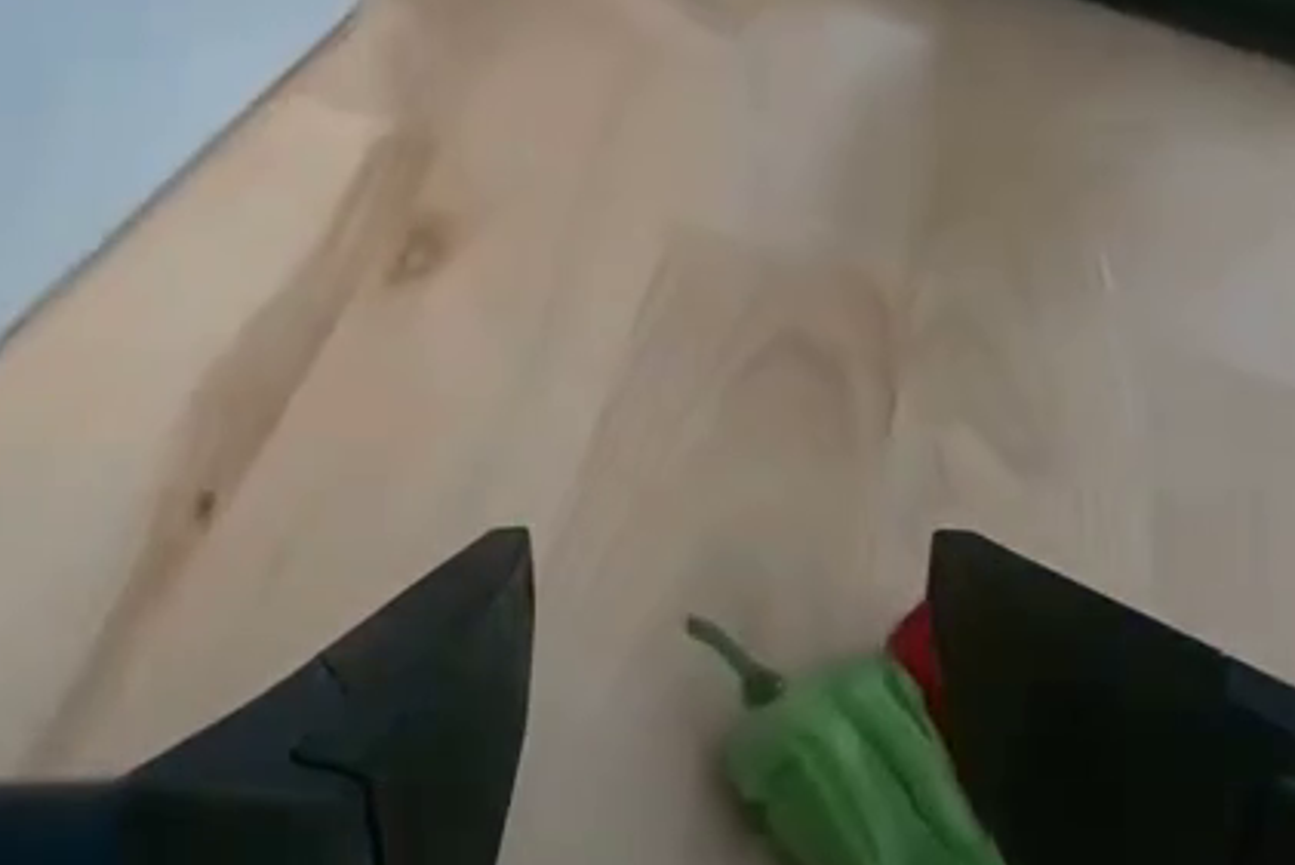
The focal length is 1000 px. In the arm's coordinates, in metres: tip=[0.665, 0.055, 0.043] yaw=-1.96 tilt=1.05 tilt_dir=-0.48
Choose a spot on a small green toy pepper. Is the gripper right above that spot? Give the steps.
Small green toy pepper: at (835, 758)
Going straight down, the gripper lands at: (677, 705)
Offset right in the image ≈ 0.017 m
Offset up in the image ≈ -0.010 m
Image right, in the arm's axes = (cos(yaw), sin(yaw)) = (cos(-1.96), sin(-1.96)) = (-0.379, -0.925)
Image up, in the arm's axes = (-sin(yaw), cos(yaw)) = (0.925, -0.379)
Move = offset right × image right + offset up × image up = 0.017 × (-0.379, -0.925) + (-0.010) × (0.925, -0.379) = (-0.016, -0.012) m
New position = tip + move = (0.665, 0.055) + (-0.016, -0.012) = (0.649, 0.043) m
Length of the move = √((-0.016)² + (-0.012)²) = 0.02000 m
Lined up (within 0.02 m)? 0.02000 ≥ 0.02, so no
